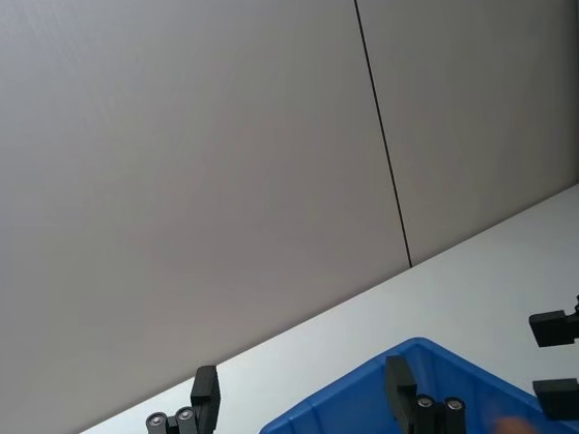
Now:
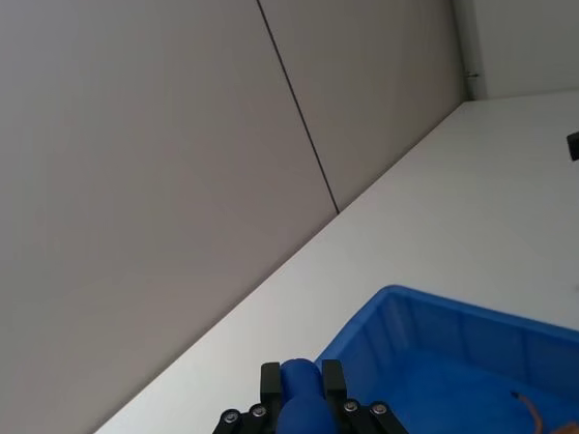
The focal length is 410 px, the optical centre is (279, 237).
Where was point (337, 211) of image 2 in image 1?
[410, 265]
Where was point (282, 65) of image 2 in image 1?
[379, 121]
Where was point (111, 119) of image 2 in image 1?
[218, 145]
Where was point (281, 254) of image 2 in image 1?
[343, 292]
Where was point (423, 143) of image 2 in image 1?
[518, 217]
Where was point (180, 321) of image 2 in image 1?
[236, 327]
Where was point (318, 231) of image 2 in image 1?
[385, 280]
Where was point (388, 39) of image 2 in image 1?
[497, 111]
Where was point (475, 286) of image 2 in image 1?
[519, 365]
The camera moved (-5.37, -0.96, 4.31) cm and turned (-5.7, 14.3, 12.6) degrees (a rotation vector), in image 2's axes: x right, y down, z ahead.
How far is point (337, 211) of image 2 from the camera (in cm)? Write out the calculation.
Match in image 1: (410, 265)
Lens distortion: small
With the camera's turn undone = (410, 265) rotated by (5.7, -14.3, -12.6) degrees = (303, 207)
Parallax in x = 303 - 337 = -34 px
Pixels from centre = 303 - 279 = 24 px
Depth = (focal length × move right - pixels from centre × move ahead) / parallax = (410 × (-5.37) - 24 × 4.31) / (-34) = (-2201.7 - 103.44) / (-34) = -2305.14 / (-34) = 67.8 cm
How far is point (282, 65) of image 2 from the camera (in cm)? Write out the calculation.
Match in image 1: (379, 121)
Lens distortion: small
With the camera's turn undone = (379, 121) rotated by (5.7, -14.3, -12.6) degrees = (245, 70)
Parallax in x = 245 - 282 = -37 px
Pixels from centre = 245 - 279 = -34 px
Depth = (focal length × move right - pixels from centre × move ahead) / parallax = (410 × (-5.37) - (-34) × 4.31) / (-37) = (-2201.7 - (-146.54)) / (-37) = -2055.16 / (-37) = 55.5 cm
